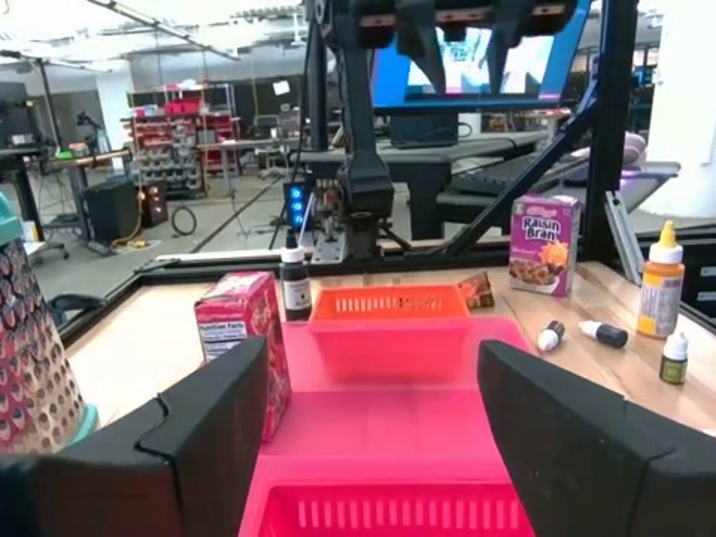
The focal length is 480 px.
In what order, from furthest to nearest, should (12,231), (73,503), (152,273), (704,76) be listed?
(704,76)
(152,273)
(12,231)
(73,503)

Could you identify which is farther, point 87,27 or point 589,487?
point 87,27

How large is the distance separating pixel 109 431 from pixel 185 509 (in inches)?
0.56

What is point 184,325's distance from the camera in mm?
651

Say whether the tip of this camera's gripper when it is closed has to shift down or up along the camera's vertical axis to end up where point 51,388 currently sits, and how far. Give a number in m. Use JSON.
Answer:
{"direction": "down", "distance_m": 0.072}

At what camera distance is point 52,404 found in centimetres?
35.3

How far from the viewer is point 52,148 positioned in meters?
3.916

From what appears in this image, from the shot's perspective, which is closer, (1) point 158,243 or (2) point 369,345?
(2) point 369,345

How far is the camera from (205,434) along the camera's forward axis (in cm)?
6.6

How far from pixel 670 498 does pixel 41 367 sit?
1.322ft

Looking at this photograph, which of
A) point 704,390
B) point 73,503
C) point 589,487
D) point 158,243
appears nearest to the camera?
point 73,503

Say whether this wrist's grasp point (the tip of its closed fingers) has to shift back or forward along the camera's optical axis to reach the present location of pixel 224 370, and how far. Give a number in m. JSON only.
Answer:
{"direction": "back", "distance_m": 0.025}

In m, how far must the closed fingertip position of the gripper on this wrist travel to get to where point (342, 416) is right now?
0.356

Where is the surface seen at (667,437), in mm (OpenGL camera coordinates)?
(40, -22, -65)

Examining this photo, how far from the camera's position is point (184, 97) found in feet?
14.032

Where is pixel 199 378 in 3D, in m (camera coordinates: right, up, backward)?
(-0.027, -0.019, -0.081)

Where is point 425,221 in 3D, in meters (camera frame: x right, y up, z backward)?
(0.149, 0.105, -1.092)

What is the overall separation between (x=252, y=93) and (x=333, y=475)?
4.438 meters

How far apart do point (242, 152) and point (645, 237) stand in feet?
13.436

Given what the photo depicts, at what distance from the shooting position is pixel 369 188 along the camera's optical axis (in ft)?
2.382

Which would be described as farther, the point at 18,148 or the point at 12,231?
the point at 18,148

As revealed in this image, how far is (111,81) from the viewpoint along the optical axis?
4.205 m

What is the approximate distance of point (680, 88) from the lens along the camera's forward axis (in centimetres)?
277.0

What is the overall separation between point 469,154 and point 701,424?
0.799 m

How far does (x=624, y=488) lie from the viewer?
6.3 centimetres

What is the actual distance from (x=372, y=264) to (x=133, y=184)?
11.738 feet

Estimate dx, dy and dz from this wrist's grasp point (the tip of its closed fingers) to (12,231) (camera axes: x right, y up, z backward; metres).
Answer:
(-0.259, 0.047, -0.230)
